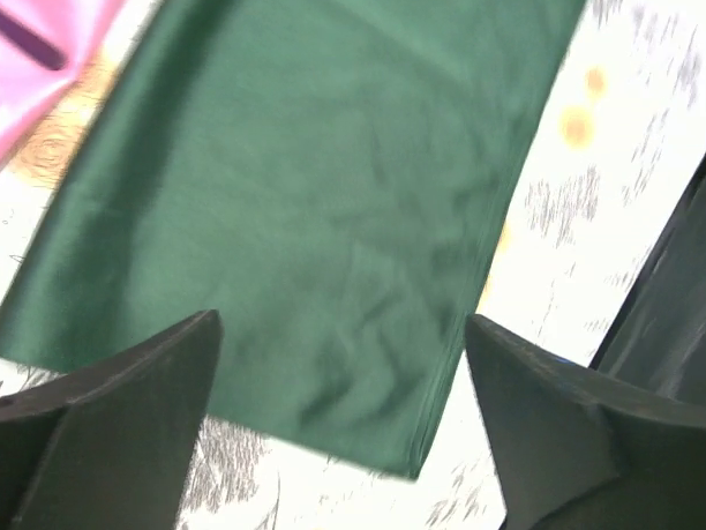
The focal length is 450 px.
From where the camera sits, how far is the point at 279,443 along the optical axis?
0.798 feet

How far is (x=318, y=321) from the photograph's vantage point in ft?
0.83

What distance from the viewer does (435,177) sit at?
0.28m

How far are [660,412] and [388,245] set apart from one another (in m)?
0.20

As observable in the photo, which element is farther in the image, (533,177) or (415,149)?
(533,177)

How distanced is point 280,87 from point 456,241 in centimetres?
13.9

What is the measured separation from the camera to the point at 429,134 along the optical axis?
0.926 feet

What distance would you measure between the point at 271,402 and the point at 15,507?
187 mm

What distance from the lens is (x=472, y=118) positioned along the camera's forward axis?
0.961ft

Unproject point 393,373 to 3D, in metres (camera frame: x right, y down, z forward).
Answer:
(0.024, 0.064, 0.266)

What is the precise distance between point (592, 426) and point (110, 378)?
3.47 inches

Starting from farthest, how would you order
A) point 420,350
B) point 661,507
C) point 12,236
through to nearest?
point 420,350, point 12,236, point 661,507

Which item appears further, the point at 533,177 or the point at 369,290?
the point at 533,177

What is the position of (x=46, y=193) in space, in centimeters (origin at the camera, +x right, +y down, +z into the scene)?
(-14.8, -3.4, 21.4)

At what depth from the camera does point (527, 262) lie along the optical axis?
11.89 inches

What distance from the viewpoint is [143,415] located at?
0.306 feet

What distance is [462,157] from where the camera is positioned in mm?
289

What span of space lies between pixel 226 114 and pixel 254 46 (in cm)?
4.3

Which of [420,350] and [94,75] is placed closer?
[94,75]

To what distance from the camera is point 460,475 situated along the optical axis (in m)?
0.28

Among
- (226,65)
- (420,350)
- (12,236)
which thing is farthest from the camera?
(420,350)

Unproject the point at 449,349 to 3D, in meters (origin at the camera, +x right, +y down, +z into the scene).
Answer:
(0.059, 0.052, 0.278)

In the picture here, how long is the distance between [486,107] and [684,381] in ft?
0.84
